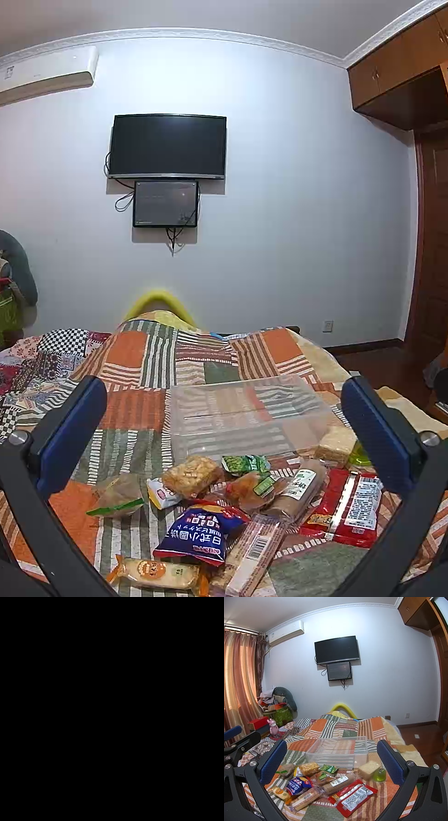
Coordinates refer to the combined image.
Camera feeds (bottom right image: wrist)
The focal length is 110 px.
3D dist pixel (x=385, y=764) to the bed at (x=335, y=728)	0.8 meters
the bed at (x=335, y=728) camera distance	0.9 meters
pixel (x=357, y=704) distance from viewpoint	1.8 meters
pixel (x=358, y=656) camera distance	1.5 meters
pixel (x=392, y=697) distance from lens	1.7 meters
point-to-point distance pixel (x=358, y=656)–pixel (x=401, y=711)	1.2 meters
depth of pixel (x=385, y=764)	0.1 meters
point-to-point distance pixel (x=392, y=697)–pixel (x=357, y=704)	0.6 meters
